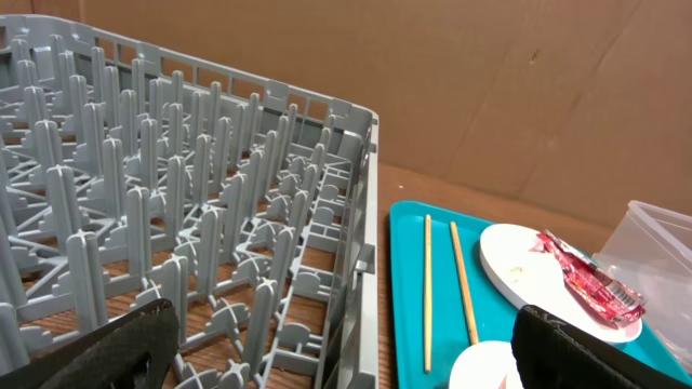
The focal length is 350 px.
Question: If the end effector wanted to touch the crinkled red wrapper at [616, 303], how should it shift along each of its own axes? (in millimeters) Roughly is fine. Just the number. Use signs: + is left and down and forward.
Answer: -309, 214, 234

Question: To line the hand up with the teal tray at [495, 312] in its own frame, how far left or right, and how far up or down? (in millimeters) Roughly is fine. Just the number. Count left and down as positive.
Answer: -153, 194

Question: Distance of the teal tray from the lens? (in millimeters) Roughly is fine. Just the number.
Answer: 359

